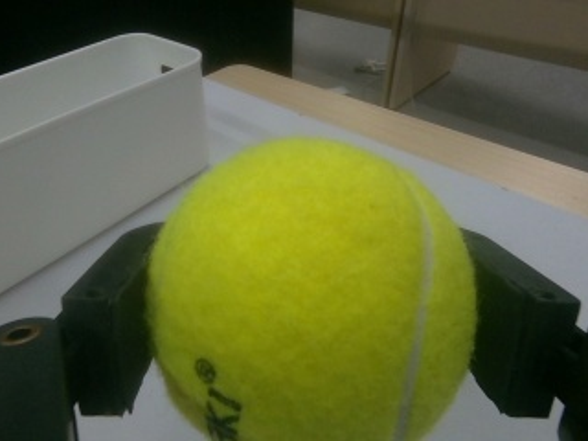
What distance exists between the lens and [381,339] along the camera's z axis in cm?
6.4

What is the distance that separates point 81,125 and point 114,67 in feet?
0.38

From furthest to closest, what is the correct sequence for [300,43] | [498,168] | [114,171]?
[300,43] → [498,168] → [114,171]

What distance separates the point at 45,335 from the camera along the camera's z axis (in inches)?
2.37

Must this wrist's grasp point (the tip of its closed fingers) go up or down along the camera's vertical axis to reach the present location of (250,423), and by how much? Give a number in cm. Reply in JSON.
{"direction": "down", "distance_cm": 2.7}

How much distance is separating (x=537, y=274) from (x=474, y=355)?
21mm

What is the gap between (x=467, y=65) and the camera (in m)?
2.13

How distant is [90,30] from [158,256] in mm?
1296

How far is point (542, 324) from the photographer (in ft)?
0.23

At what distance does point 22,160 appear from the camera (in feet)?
0.69

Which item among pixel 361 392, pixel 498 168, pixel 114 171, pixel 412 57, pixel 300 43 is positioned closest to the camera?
pixel 361 392

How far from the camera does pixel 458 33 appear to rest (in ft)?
4.90

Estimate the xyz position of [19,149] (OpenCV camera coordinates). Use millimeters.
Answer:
(-151, -39, 208)

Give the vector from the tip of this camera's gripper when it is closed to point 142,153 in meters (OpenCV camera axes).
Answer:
(-0.108, -0.054, 0.164)

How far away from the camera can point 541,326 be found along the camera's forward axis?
71 millimetres

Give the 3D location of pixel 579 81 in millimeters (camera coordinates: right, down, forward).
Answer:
(1347, -657, 1985)

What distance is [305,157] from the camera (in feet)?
0.24

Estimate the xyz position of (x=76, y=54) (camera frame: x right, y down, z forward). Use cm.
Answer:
(-16.7, -12.8, 29.4)

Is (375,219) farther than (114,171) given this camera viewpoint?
No

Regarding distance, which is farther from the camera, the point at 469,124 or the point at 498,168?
the point at 469,124

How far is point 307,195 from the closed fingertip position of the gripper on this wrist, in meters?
0.05

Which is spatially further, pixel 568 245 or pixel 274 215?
pixel 568 245

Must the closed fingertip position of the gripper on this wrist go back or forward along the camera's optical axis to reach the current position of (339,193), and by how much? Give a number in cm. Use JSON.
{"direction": "back", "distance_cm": 4.4}

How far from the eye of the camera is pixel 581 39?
1338mm

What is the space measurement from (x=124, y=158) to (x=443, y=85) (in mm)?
1992

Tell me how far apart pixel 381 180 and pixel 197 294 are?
0.124 ft

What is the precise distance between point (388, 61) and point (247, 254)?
1761 mm
